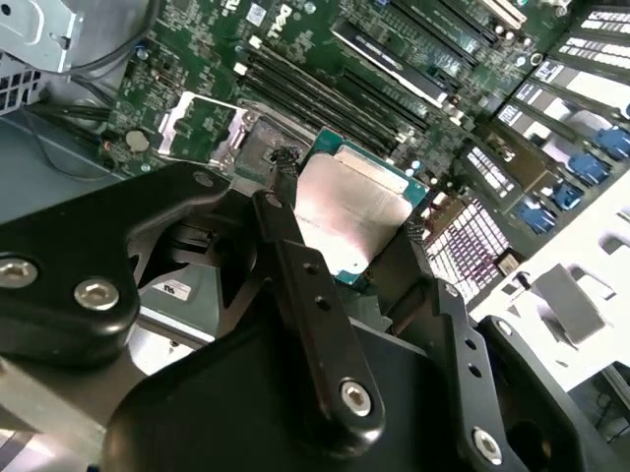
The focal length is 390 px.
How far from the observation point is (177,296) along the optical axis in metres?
0.30

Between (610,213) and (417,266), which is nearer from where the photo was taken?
(417,266)

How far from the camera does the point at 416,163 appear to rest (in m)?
0.35

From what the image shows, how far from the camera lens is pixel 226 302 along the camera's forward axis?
10.4 cm

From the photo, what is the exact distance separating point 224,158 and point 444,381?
31.0 centimetres

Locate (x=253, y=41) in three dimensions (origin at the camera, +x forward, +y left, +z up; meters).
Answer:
(0.294, 0.045, 0.146)

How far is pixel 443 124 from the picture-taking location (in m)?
0.34

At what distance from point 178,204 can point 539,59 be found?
13.16 inches

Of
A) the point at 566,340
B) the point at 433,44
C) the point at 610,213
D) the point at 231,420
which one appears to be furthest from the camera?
the point at 566,340

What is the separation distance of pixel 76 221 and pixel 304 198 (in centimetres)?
7.9

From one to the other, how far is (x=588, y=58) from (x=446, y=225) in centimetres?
16.1

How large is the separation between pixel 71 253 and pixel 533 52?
0.36 m

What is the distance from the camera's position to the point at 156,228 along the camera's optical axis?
8.7 cm

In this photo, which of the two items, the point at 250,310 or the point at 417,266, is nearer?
the point at 250,310

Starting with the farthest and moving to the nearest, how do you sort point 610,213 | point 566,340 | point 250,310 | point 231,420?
1. point 566,340
2. point 610,213
3. point 250,310
4. point 231,420

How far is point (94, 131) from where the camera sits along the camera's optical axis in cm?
37.1

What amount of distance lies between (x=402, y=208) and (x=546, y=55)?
267mm

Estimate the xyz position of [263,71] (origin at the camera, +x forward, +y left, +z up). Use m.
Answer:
(0.319, 0.041, 0.134)

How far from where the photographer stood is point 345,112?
33.7 centimetres

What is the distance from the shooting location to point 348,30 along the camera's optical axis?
0.804ft

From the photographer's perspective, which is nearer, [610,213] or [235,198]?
[235,198]

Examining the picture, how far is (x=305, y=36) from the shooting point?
1.011 feet

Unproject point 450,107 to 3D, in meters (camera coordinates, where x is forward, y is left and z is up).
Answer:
(0.275, -0.097, 0.090)
